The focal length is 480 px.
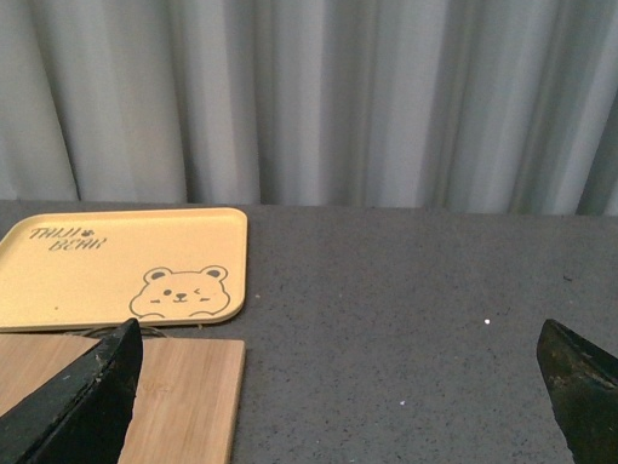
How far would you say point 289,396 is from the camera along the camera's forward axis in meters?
0.415

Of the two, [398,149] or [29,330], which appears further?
[398,149]

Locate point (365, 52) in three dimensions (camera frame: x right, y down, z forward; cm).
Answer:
(7.5, -24.1, 64.7)

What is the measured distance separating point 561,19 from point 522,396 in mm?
457

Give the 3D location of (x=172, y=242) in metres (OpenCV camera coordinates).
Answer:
(-0.176, 0.014, 0.616)

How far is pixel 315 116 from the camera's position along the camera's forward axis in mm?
660

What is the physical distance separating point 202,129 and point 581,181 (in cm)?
53.7

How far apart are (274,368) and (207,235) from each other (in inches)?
9.75

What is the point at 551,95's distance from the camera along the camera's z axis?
65.5 cm

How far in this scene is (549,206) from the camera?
717 mm

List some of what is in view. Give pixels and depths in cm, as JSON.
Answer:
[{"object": "tray", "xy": [97, 268], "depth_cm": 56.8}, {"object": "board", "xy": [158, 413], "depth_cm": 36.7}]

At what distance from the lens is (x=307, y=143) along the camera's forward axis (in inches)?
27.12

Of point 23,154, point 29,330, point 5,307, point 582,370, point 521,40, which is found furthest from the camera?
point 23,154

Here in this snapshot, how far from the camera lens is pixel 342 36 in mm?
620

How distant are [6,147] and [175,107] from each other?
0.796 ft

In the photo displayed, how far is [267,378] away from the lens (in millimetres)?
431

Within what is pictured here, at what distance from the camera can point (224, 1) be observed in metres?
0.573
